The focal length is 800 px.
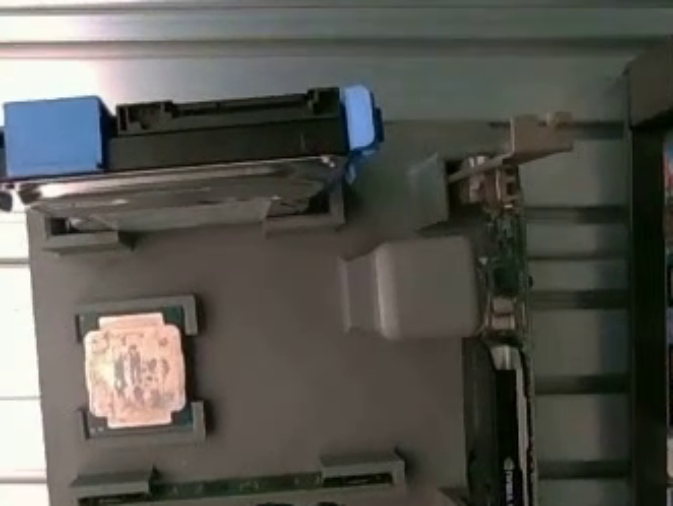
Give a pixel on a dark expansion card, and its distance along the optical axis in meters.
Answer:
[507,435], 0.300 meters

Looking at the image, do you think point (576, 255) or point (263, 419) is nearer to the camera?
point (263, 419)

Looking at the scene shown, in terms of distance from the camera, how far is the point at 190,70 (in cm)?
37.2

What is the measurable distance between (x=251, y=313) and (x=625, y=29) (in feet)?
0.723

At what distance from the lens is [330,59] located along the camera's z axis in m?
0.380

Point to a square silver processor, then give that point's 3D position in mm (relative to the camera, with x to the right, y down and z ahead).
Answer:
[137,368], at (-87, 51, 342)

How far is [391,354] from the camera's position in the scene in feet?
1.207

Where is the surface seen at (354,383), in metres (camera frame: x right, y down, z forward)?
(0.008, 0.059, 0.365)

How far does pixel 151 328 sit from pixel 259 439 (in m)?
0.071

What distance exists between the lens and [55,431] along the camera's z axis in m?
0.350

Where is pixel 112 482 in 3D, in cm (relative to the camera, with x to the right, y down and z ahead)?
(-9.5, 9.8, 33.0)

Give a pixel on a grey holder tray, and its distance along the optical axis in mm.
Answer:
(283, 395), 361 mm

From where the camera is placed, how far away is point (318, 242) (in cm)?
36.6

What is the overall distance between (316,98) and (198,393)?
179 mm

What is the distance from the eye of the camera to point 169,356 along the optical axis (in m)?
0.344

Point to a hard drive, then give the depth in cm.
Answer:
[181, 141], 21.8 cm

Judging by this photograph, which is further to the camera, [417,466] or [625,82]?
[625,82]

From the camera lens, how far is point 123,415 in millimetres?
340

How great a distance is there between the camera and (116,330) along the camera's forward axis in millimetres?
342

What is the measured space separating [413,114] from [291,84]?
59 mm
